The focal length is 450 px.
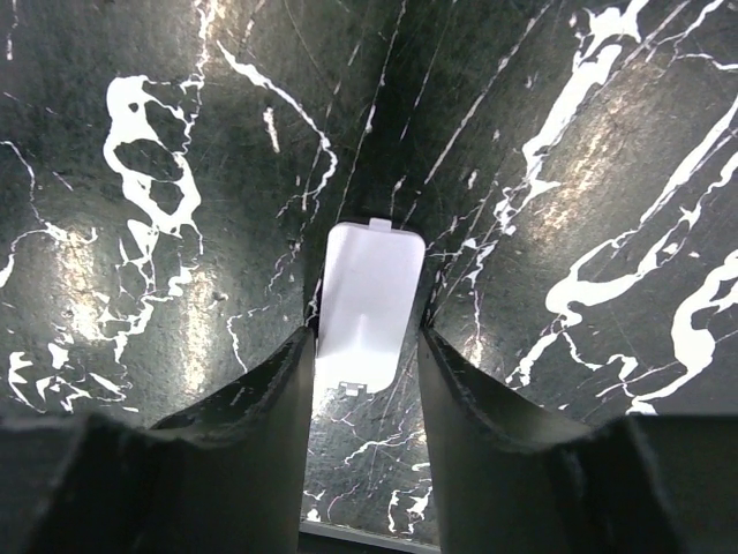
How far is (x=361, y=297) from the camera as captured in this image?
135mm

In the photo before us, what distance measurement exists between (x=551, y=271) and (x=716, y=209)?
0.142 ft

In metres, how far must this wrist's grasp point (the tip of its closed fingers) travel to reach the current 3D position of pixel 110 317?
0.090

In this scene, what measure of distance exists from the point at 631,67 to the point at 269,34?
3.14 inches

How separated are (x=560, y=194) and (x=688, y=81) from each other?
35mm

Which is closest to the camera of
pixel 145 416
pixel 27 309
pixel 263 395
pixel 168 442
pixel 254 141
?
pixel 168 442

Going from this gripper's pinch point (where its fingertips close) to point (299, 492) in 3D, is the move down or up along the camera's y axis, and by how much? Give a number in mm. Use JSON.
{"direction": "down", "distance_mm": 33}

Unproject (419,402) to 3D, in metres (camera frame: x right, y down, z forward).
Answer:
(0.017, 0.046, 0.172)

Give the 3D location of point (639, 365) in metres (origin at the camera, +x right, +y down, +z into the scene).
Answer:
(0.090, 0.028, 0.152)

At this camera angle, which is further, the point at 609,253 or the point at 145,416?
the point at 145,416

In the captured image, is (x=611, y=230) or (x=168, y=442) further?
(x=611, y=230)

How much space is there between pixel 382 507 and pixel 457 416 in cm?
16.7

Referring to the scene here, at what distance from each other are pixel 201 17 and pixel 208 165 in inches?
1.37

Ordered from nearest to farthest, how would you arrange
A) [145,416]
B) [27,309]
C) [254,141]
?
[254,141] < [27,309] < [145,416]

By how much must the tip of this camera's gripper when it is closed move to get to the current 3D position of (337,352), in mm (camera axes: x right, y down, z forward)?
(-10, 4, 0)

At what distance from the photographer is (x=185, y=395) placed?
0.179 metres

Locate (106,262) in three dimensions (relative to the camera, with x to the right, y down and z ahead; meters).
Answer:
(-0.084, -0.006, 0.141)

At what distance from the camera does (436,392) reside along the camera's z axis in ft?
0.346

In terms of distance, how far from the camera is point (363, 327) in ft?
0.465

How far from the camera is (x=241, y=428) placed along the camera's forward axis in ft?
0.229

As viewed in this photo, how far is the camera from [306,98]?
0.107m

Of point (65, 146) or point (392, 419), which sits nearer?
point (65, 146)

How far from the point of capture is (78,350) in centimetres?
16.8

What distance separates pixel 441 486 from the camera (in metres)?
0.100

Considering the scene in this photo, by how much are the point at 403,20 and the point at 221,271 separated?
8.7 cm

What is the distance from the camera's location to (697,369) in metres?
0.151

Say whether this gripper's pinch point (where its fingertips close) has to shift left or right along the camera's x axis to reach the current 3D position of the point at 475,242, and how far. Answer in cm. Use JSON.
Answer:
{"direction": "right", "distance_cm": 3.1}
